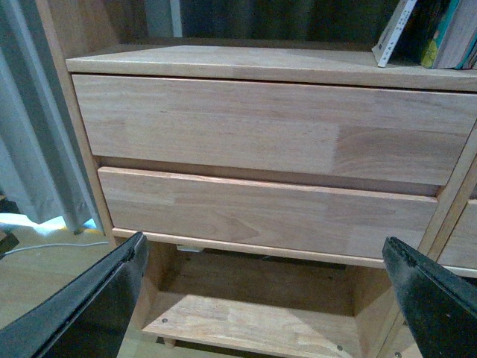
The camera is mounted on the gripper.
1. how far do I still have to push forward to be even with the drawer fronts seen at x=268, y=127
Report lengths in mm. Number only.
320
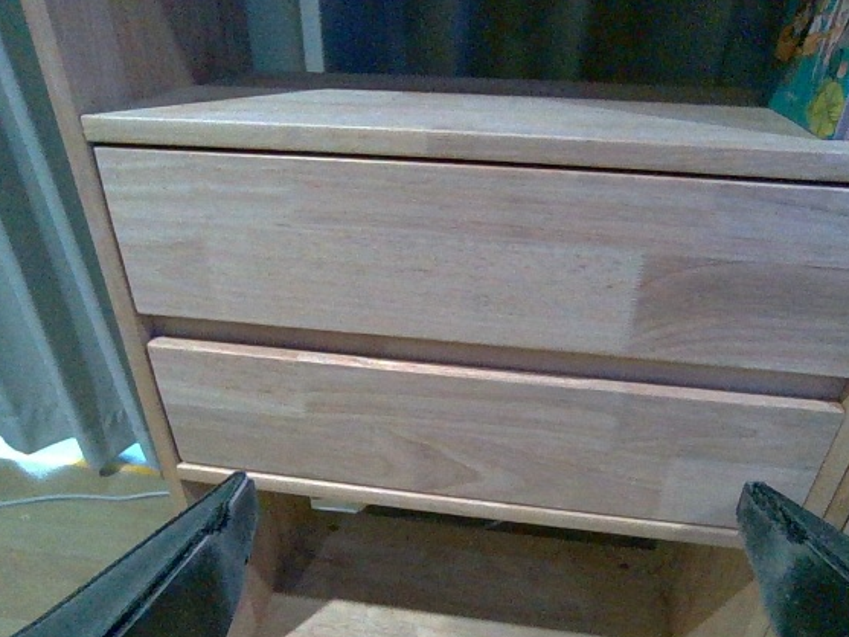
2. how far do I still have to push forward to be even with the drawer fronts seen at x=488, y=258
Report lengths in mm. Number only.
320
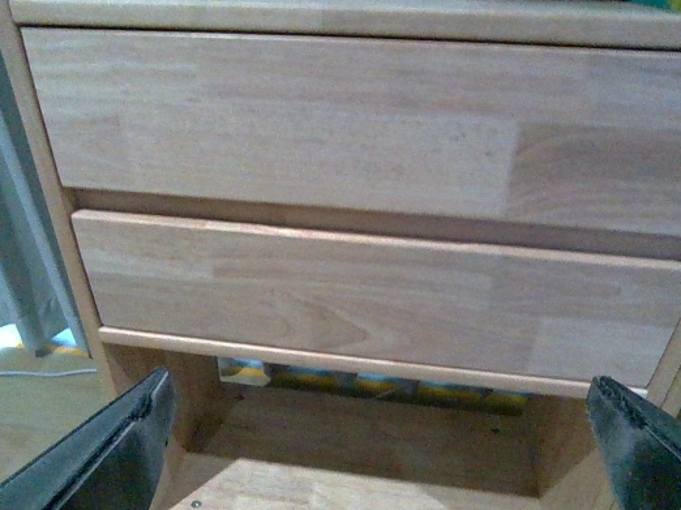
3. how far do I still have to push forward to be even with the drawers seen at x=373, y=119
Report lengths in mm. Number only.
319
